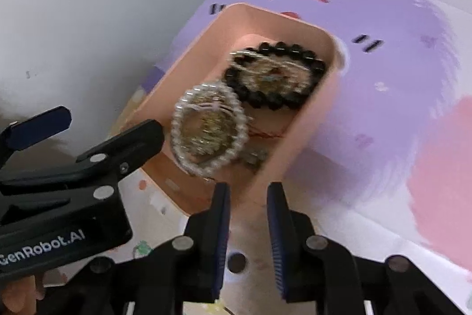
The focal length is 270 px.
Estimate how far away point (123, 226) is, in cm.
7.9
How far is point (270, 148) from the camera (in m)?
0.220
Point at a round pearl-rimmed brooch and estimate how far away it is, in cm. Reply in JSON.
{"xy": [203, 153], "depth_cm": 23.0}
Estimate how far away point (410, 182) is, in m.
0.180
